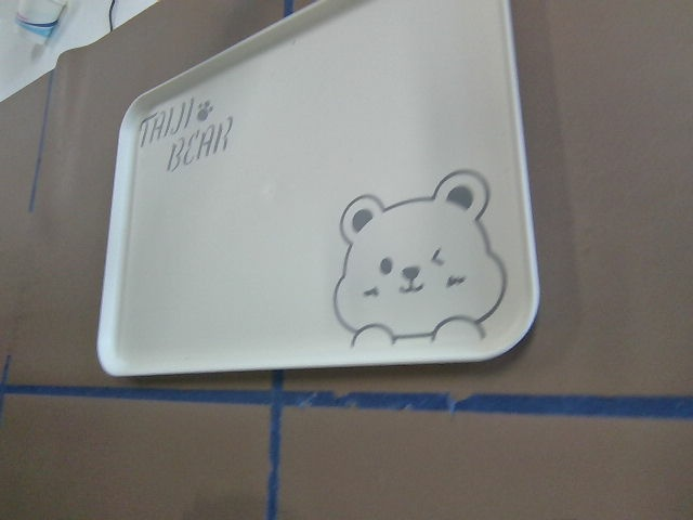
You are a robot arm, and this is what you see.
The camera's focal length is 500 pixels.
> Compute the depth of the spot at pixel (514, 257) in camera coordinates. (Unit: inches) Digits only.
10.7
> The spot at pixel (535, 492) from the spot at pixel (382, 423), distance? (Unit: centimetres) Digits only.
9.0
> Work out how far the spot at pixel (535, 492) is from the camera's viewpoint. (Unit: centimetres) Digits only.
24.7
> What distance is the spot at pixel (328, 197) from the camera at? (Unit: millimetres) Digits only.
354
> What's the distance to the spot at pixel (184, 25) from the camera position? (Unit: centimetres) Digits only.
50.1
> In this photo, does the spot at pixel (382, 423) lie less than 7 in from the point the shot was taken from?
No.
